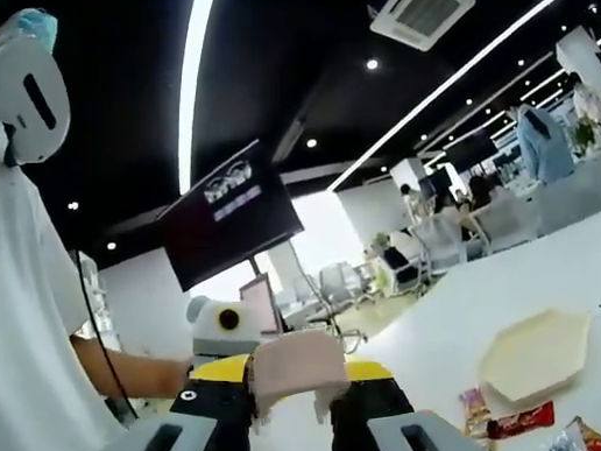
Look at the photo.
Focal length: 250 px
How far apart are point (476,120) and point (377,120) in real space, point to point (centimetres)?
approximately 321.5 centimetres

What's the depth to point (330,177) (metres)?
approximately 5.482 metres

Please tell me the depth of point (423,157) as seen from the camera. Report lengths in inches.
approximately 211.7 inches

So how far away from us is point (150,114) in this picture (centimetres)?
approximately 194.4 centimetres

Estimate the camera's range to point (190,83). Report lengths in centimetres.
approximately 147.2 centimetres

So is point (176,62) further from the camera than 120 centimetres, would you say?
yes

